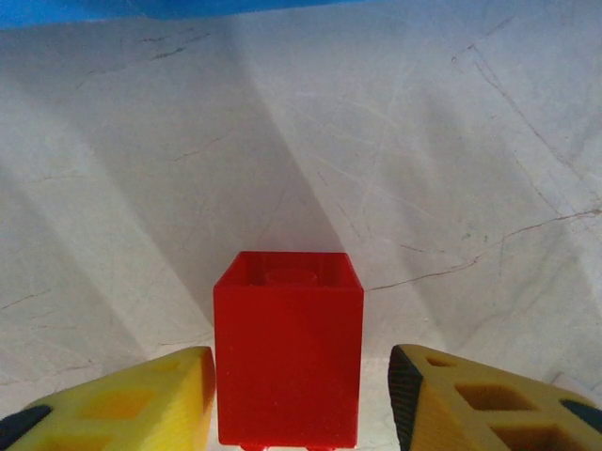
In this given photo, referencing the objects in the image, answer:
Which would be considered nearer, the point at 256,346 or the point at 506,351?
the point at 256,346

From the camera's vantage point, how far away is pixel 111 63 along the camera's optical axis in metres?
0.10

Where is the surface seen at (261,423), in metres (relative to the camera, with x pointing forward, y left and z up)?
(0.081, 0.008, -0.043)

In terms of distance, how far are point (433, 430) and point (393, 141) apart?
0.229 ft

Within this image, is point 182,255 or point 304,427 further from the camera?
point 182,255

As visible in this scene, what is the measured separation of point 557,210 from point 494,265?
0.075ft

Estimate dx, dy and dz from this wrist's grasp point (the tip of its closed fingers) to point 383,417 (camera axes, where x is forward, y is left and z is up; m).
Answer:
(0.023, -0.026, -0.025)

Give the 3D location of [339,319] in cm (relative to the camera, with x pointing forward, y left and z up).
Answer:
(7.7, -0.9, -1.9)

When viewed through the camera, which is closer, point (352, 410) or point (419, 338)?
point (352, 410)

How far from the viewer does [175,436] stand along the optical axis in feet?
0.22

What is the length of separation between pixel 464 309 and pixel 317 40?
0.285 feet

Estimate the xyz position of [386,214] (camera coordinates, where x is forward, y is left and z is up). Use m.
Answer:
(0.105, -0.025, 0.003)

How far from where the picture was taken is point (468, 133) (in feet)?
0.33

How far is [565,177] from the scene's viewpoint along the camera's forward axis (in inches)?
4.01

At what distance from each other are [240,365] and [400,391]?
0.04 m

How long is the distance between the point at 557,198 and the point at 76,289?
143mm

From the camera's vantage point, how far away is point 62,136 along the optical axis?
0.340ft

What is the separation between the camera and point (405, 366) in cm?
8.1

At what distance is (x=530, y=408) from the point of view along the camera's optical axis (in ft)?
0.20

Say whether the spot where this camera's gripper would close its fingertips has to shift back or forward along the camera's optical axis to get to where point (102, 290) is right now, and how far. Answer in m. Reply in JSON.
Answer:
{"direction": "forward", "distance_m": 0.018}

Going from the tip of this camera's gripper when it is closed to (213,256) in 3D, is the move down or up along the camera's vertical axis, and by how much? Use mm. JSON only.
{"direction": "up", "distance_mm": 26}

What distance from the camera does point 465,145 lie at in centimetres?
10.1

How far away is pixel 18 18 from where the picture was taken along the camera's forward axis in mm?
97

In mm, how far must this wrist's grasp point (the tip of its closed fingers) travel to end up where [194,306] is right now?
39

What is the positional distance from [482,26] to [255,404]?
10.9 cm
